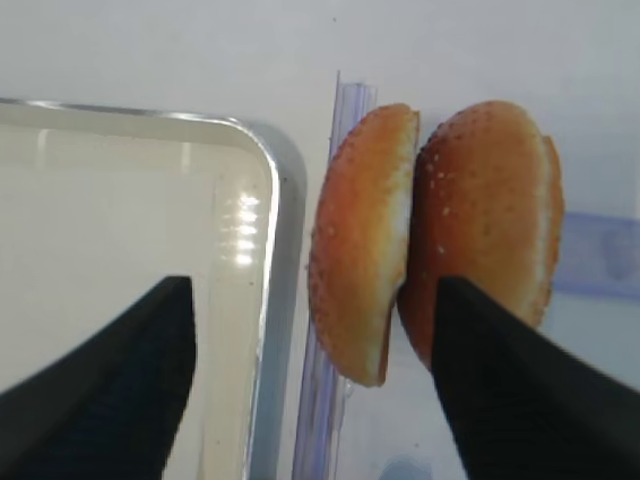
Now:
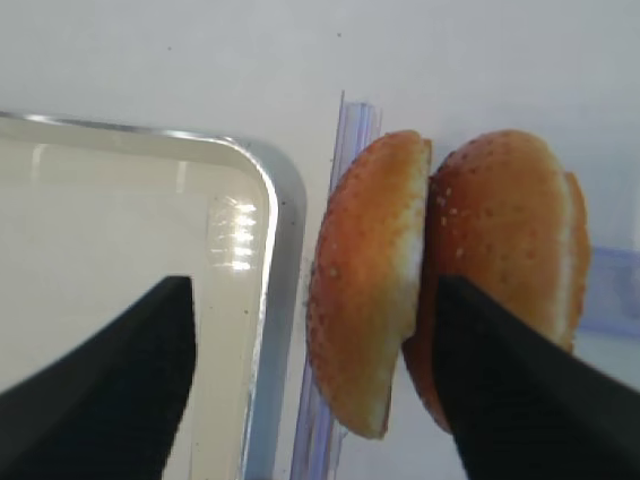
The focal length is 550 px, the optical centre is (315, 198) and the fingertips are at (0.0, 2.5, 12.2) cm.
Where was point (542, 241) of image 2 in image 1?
[520, 196]
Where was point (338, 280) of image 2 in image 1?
[335, 237]
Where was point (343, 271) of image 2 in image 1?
[340, 229]
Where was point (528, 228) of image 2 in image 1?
[508, 185]
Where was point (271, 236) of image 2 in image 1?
[274, 211]
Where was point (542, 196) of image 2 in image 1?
[520, 156]
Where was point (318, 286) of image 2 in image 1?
[317, 246]
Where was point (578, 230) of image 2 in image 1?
[553, 186]
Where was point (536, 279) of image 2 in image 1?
[515, 230]
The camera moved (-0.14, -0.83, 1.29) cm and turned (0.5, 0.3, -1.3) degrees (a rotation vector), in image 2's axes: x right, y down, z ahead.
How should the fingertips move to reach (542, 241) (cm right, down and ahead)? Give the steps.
In image 1: (520, 196)
Lens distortion: small
With the camera's turn undone = (520, 196) rotated by (-0.5, -0.3, 1.3) degrees = (517, 205)
Disparity in y = 205 − 241 = -36 px
Pixels from centre = 205 − 198 = 7 px
Depth = (focal length × move down − pixels from centre × move ahead) / disparity = (550 × (-0.83) − 7 × 1.29) / (-36) = (-456.5 − 9.03) / (-36) = -465.53 / (-36) = 12.9 cm
Right of the camera = (x − centre x) × depth / focal length = (542 − 315) × 12.9 / 550 = 5.3 cm
Down from the camera = (y − centre y) × depth / focal length = (241 − 198) × 12.9 / 550 = 1.0 cm
From the fingertips = (right, down, depth) − fingertips = (5.3, 1.0, 12.9) − (0.0, 2.5, 12.2) = (5.3, -1.5, 0.7) cm
Between the fingers? no
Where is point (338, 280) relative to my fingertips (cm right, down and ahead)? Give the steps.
In image 1: (335, 237)
Lens distortion: small
With the camera's turn undone = (335, 237) rotated by (-0.5, -0.3, 1.3) degrees = (331, 242)
Disparity in y = 242 − 280 = -38 px
Pixels from centre = 242 − 198 = 44 px
Depth = (focal length × move down − pixels from centre × move ahead) / disparity = (550 × (-0.83) − 44 × 1.29) / (-38) = (-456.5 − 56.76) / (-38) = -513.26 / (-38) = 13.5 cm
Right of the camera = (x − centre x) × depth / focal length = (338 − 315) × 13.5 / 550 = 0.6 cm
Down from the camera = (y − centre y) × depth / focal length = (280 − 198) × 13.5 / 550 = 2.0 cm
From the fingertips = (right, down, depth) − fingertips = (0.6, 2.0, 13.5) − (0.0, 2.5, 12.2) = (0.6, -0.5, 1.3) cm
Between the fingers? maybe
